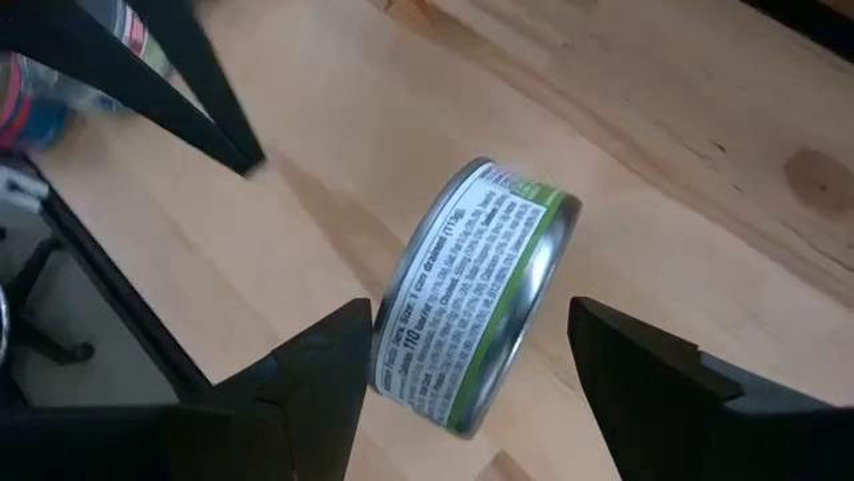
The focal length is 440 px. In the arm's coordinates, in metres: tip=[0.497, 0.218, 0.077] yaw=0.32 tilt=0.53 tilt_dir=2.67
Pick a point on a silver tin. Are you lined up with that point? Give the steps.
Silver tin: pixel (499, 352)
Spot straight below the gripper: (476, 315)
Gap right in the image ≈ 0.007 m
Gap up in the image ≈ -0.008 m
Image right, in the arm's axes = (cos(yaw), sin(yaw)) = (cos(0.32), sin(0.32)) = (0.949, 0.315)
Image up, in the arm's axes = (-sin(yaw), cos(yaw)) = (-0.315, 0.949)
Move = gap right × image right + gap up × image up = 0.007 × (0.949, 0.315) + (-0.008) × (-0.315, 0.949) = (0.009, -0.005) m
New position = tip + move = (0.497, 0.218) + (0.009, -0.005) = (0.506, 0.213) m
Length of the move = √(0.009² + (-0.005)²) = 0.010 m
Lined up (within 0.02 m)? 0.010 < 0.02, so yes
